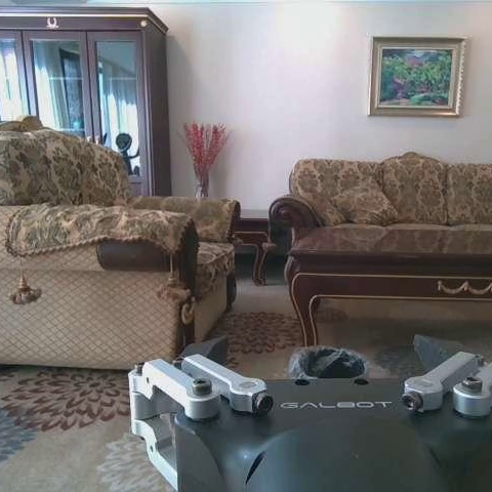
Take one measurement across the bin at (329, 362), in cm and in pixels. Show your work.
Actual size: about 23.6 cm
Edge pixels: (289, 362), (367, 362)
Apparent size = 367 - 289 = 78 px
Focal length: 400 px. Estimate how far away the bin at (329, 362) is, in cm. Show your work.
Distance = focal length * actual size / apparent size = 400 * 23.6 / 78 = 121.0 cm
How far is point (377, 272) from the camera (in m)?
1.648
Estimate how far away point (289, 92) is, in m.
3.491
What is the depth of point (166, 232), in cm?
133.1
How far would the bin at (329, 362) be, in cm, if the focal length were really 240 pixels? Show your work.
Distance = focal length * actual size / apparent size = 240 * 23.6 / 78 = 72.6 cm
